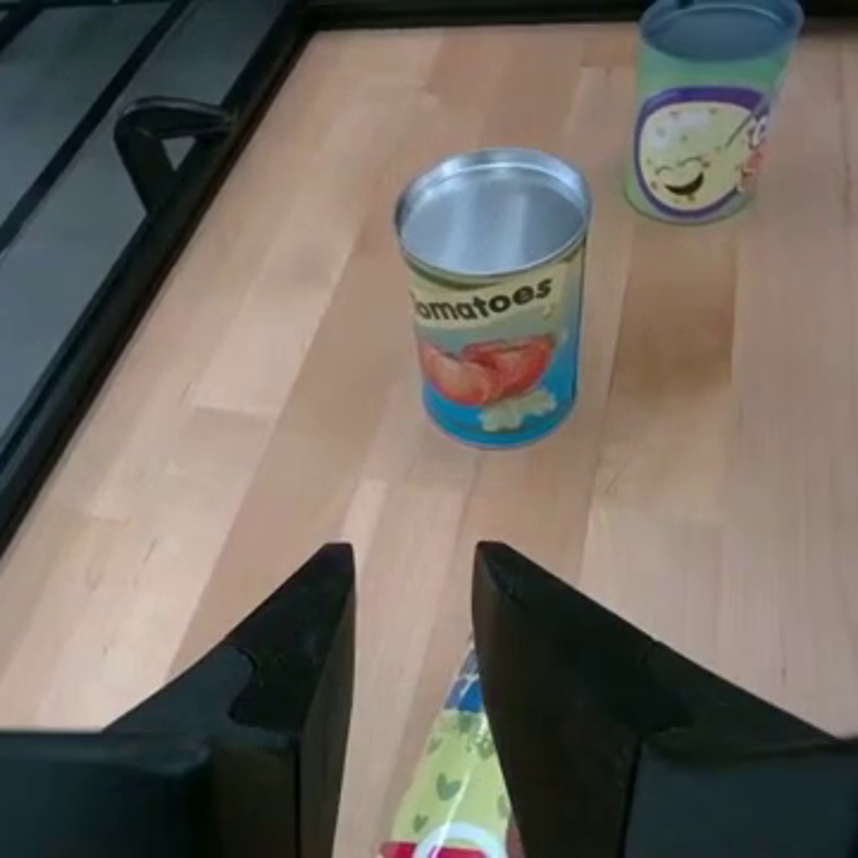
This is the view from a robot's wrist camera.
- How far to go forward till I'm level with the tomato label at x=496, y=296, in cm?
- 16 centimetres
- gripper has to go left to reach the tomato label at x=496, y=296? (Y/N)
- N
